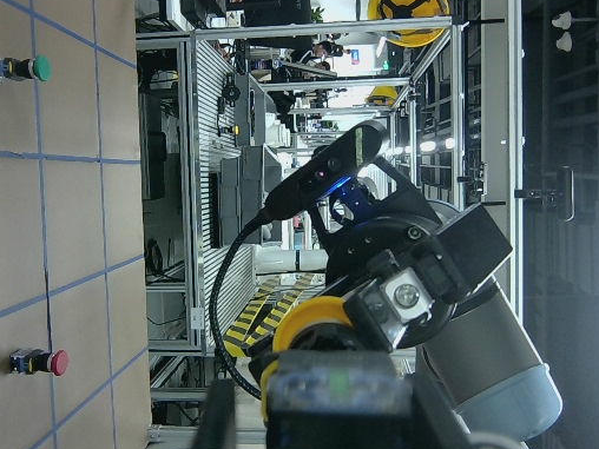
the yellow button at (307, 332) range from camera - 23.0cm
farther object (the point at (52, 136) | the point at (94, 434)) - the point at (94, 434)
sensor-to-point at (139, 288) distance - 138.1cm
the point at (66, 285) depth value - 100.5cm
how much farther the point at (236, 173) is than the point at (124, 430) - 94.2cm
